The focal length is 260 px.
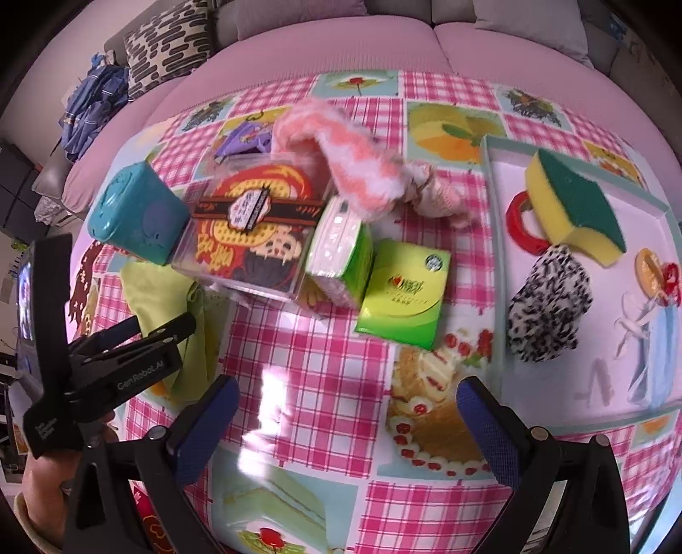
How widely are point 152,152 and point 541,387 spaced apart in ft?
1.936

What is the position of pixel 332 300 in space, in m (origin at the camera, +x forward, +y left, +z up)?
(0.169, 0.009, 0.000)

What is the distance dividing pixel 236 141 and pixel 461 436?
33.9cm

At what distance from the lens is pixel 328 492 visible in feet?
0.475

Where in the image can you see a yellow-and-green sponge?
[571,209]

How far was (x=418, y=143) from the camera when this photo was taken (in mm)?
214

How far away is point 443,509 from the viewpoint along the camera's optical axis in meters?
0.127

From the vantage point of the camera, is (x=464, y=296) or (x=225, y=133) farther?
(x=225, y=133)

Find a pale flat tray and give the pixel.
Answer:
[495, 179]

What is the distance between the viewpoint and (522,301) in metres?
0.142

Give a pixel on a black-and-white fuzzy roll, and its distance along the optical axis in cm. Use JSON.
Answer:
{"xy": [550, 303], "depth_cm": 12.1}

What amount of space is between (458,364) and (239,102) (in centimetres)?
44.5

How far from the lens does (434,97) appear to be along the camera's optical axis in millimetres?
232

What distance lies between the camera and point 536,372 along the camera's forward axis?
0.142 metres

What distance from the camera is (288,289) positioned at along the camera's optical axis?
12.9 cm

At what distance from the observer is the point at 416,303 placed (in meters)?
0.150

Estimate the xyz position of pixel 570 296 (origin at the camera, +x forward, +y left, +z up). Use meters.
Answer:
(0.112, -0.133, 0.003)

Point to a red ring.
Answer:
(518,222)

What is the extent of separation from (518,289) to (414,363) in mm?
94

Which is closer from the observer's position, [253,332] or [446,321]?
[446,321]

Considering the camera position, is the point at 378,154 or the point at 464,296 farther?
the point at 464,296
